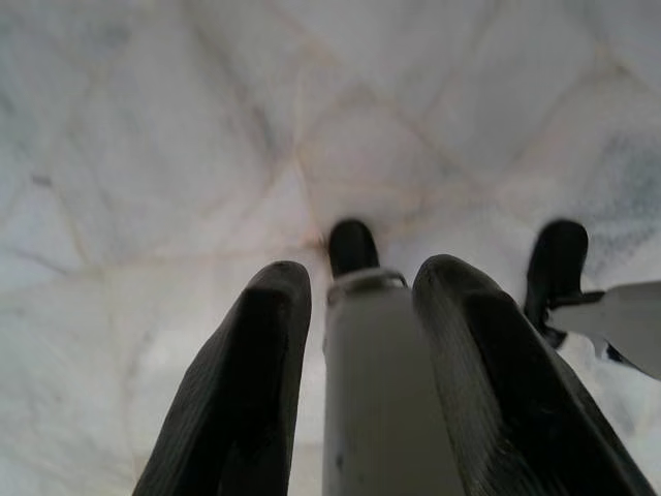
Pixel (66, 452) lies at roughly 73.5 cm from the camera.
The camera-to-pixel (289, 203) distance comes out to 65.3 cm.
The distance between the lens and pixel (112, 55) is 65.0 cm.
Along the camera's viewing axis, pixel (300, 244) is 65.8 cm out.
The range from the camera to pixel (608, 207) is 62.3 cm.
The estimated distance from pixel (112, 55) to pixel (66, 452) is 67.4 cm.
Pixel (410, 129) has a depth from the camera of 62.9 cm.
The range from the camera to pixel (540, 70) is 60.9 cm.
